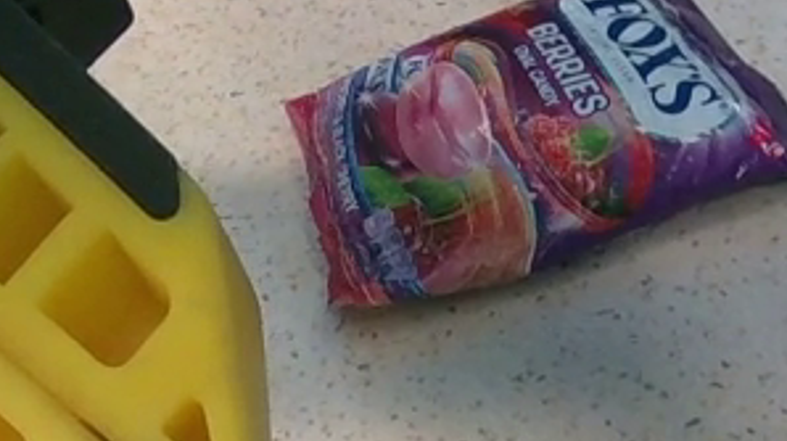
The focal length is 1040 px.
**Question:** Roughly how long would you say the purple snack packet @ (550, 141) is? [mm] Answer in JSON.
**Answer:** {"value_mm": 160}

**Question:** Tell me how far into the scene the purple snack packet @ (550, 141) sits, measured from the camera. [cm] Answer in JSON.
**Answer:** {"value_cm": 33.7}

